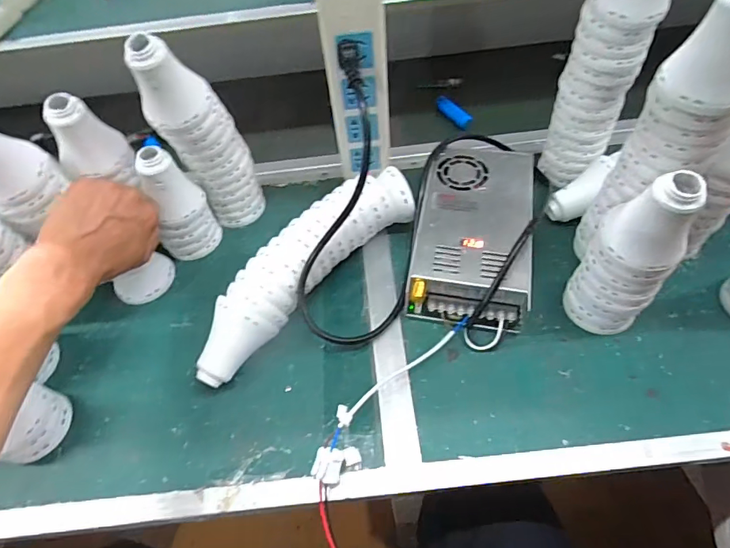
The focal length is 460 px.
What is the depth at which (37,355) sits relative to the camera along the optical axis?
1.050ft

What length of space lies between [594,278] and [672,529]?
26.06 inches

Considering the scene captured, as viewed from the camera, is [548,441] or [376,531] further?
[376,531]

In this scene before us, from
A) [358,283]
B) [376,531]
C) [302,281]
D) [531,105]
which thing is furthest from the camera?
[376,531]

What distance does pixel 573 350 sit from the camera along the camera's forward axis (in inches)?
17.24

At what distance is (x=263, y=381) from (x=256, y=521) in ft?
2.62

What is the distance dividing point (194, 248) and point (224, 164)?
10.9cm

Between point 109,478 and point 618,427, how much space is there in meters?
0.45

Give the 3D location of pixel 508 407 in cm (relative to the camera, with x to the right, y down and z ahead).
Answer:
(13.0, 12.1, 41.3)

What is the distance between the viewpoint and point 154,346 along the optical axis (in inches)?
18.72

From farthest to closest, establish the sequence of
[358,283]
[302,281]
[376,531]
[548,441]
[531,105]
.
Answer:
[376,531], [531,105], [358,283], [302,281], [548,441]

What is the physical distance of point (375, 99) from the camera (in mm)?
453

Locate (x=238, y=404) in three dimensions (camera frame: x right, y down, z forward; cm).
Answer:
(-11.9, 12.4, 43.1)

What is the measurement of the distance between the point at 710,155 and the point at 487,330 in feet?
0.75

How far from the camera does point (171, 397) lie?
0.44 metres

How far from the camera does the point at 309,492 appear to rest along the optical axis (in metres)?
0.38

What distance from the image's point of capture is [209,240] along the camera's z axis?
1.749ft

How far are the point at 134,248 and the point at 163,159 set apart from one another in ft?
0.32

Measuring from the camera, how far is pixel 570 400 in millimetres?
412

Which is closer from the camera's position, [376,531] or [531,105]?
[531,105]

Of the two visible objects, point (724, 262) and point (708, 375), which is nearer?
point (708, 375)

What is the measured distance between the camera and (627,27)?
393 mm

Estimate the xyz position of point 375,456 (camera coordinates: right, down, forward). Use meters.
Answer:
(0.009, 0.158, 0.395)
